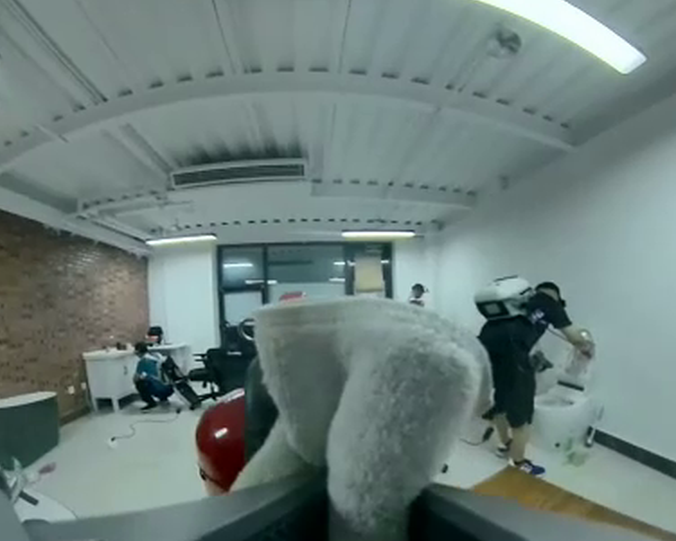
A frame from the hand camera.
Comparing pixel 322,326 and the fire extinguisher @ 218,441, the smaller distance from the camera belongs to pixel 322,326.
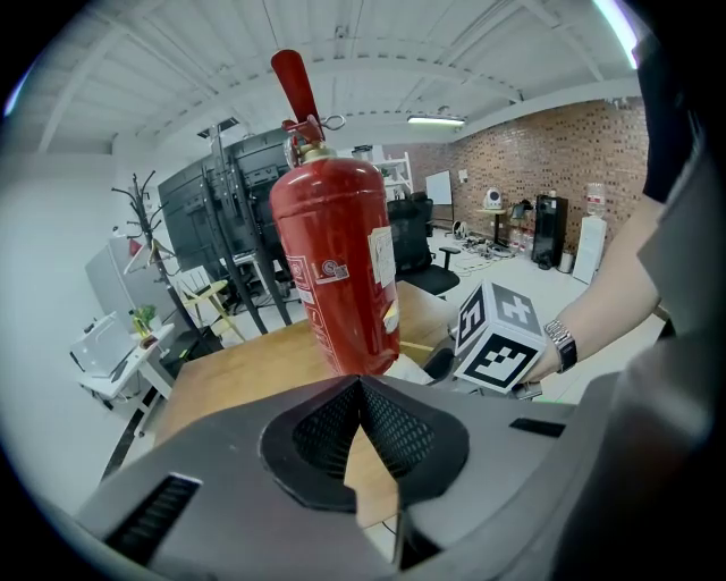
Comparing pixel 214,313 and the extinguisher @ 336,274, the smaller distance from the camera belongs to the extinguisher @ 336,274.
